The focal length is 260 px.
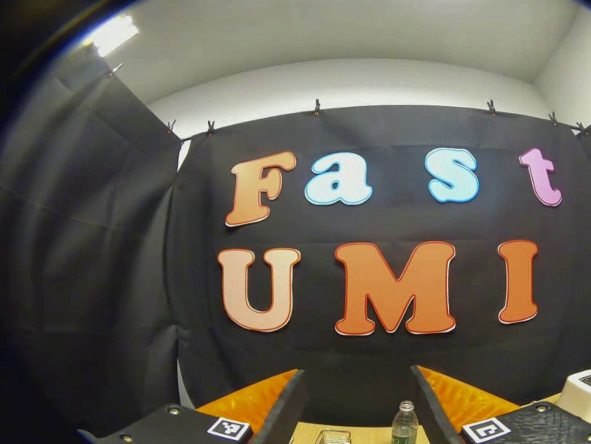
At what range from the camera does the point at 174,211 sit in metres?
0.867

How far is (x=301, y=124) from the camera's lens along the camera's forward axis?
0.812 meters

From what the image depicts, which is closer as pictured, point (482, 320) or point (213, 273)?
point (482, 320)

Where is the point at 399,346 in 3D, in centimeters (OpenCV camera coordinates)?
(23.4, 33.5, 48.8)

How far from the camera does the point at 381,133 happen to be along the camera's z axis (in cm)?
71.4

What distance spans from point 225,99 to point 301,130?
836 mm

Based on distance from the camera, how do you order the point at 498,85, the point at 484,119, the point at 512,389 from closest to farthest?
the point at 512,389 → the point at 484,119 → the point at 498,85

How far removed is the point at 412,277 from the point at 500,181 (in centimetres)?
39.7

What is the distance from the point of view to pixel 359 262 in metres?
0.582

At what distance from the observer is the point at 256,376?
23.68 inches

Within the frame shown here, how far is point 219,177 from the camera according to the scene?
85.2cm

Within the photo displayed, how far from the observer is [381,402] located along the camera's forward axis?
455 mm

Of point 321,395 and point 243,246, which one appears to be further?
point 243,246

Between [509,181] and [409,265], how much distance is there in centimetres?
40.5

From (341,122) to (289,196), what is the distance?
332 mm

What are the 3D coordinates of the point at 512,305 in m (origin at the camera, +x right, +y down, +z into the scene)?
(0.495, 0.216, 0.389)

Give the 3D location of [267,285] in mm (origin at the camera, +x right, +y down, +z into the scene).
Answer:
(-82, 192, 662)

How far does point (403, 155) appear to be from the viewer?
0.650 m

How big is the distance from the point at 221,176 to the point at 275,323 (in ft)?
1.872

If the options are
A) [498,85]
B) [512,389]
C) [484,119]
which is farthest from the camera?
[498,85]

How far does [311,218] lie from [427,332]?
0.446m

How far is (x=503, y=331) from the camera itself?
1.244ft
